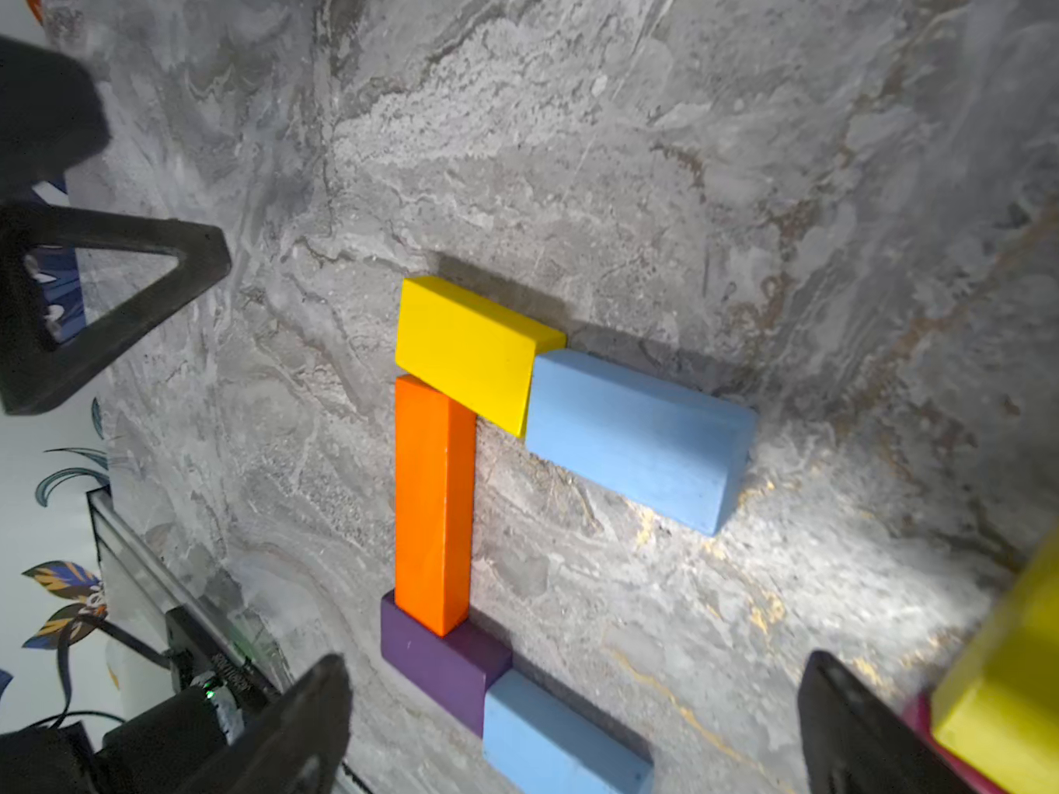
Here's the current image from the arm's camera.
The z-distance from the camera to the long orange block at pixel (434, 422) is 18.2 centimeters.
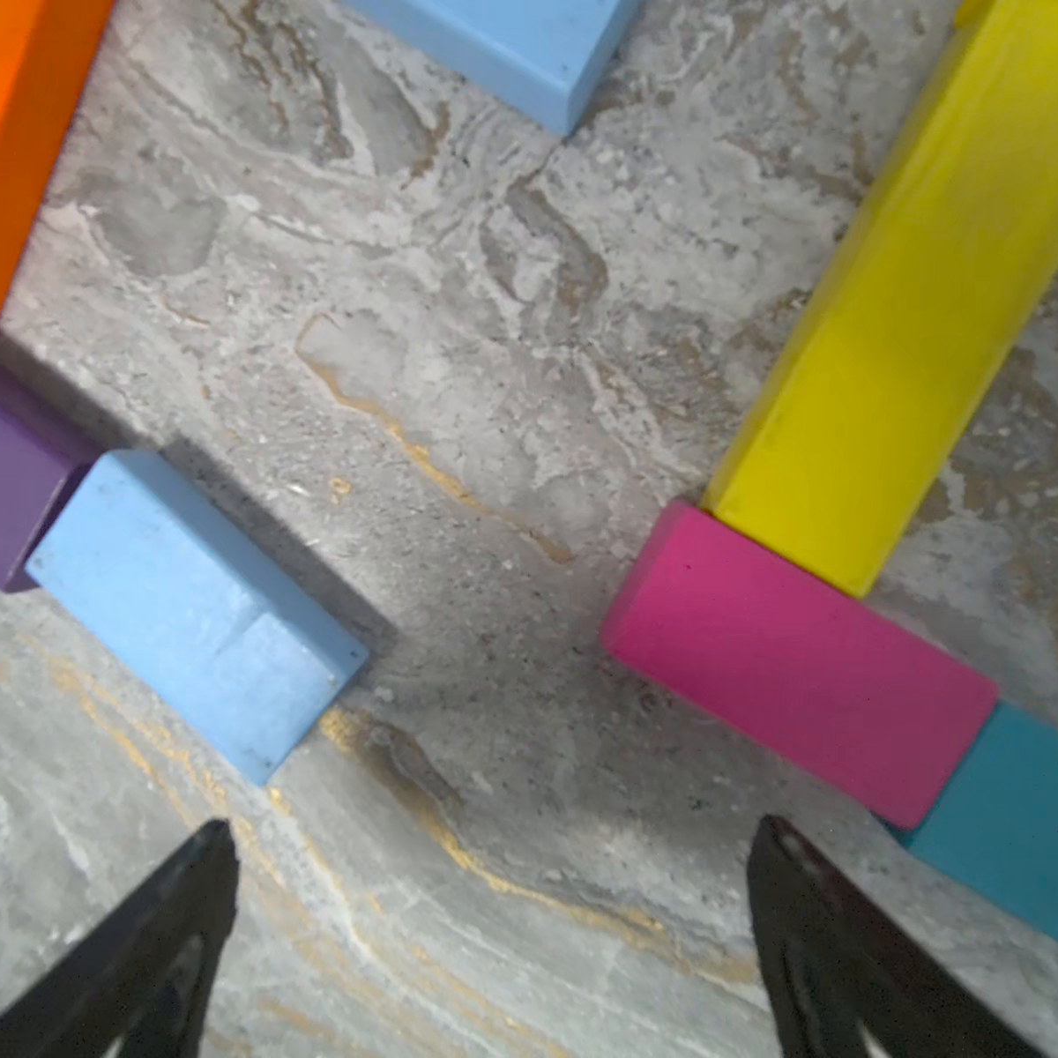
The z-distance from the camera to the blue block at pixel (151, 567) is 11.1 centimeters.
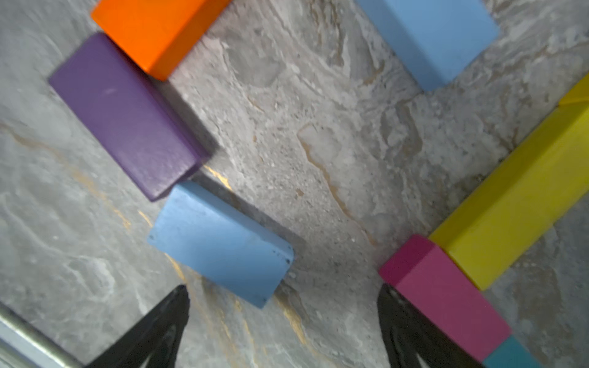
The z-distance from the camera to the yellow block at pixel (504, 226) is 9.5 centimeters.
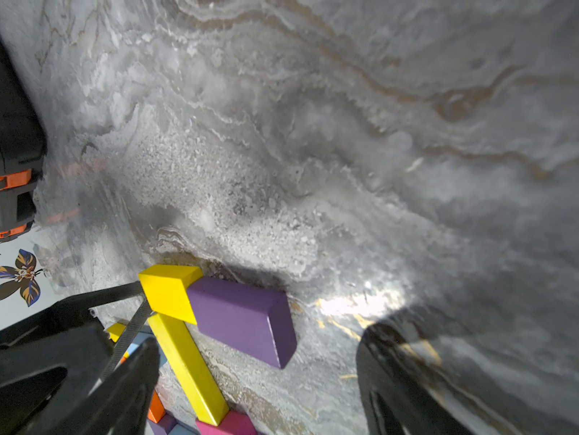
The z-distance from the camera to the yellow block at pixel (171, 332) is 17.9 centimeters.
